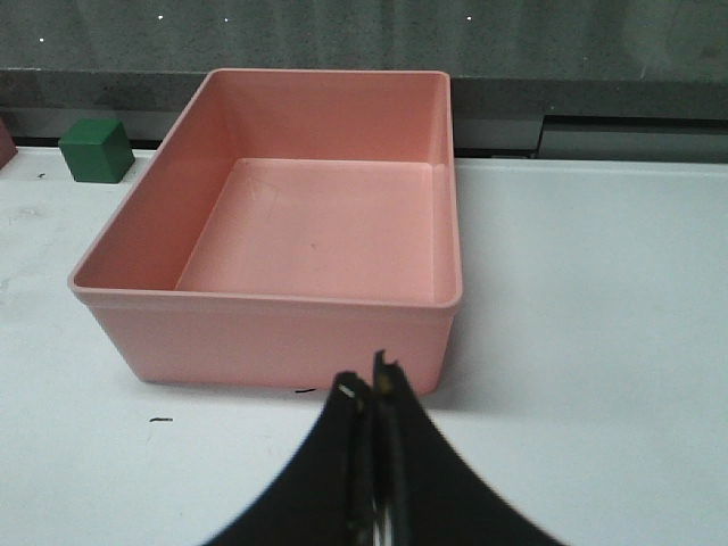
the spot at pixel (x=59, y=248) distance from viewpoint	0.531 m
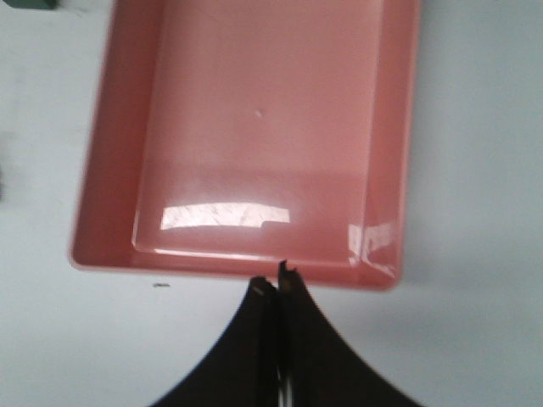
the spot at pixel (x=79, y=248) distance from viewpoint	0.308 m
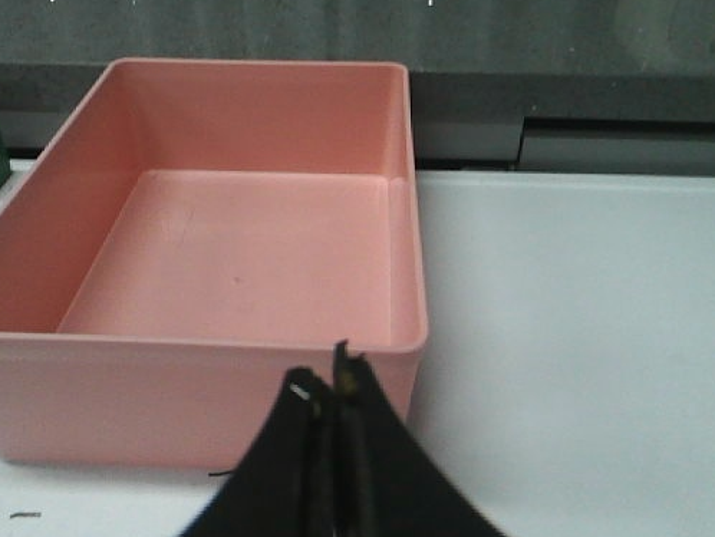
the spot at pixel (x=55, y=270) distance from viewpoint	0.459 m
